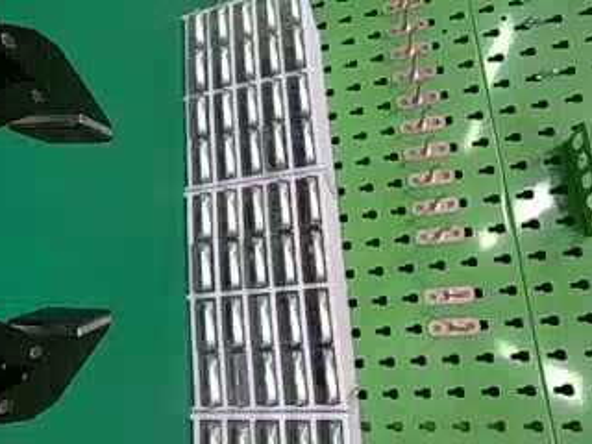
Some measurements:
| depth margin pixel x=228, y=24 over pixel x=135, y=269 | 16.7cm |
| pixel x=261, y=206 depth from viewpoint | 58.9cm |
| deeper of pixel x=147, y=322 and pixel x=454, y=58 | pixel x=454, y=58 |
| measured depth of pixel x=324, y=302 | 54.7cm |
